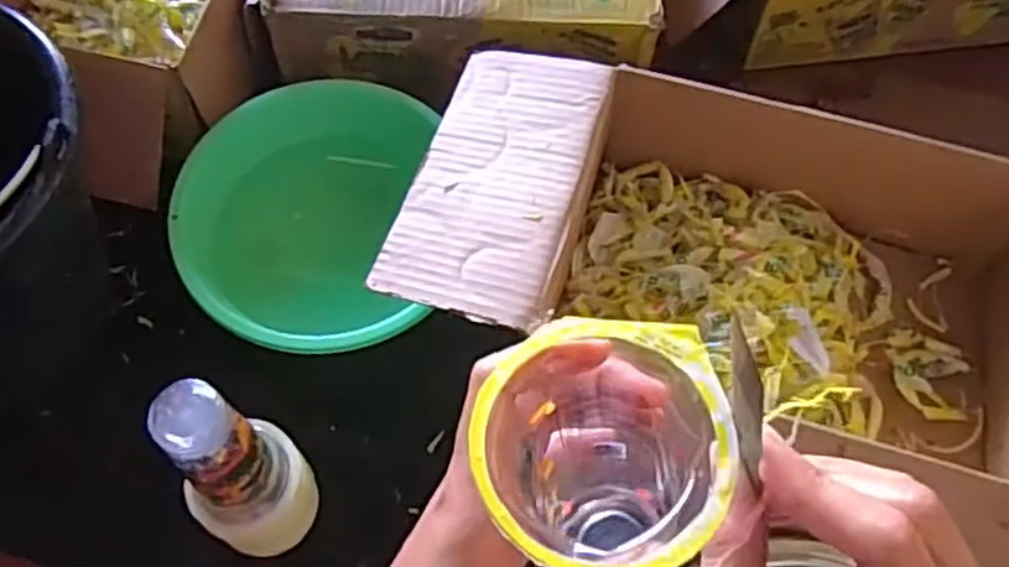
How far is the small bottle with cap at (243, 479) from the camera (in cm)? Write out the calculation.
Edges: (148, 410), (313, 524)
True size ~ 12.5 cm
Size in the image = sqrt((313 - 148)**2 + (524 - 410)**2) = 201 px
Focal length ~ 820 px
Distance from the camera = focal length * true size / size in the image = 820 * 12.5 / 201 = 51.0 cm
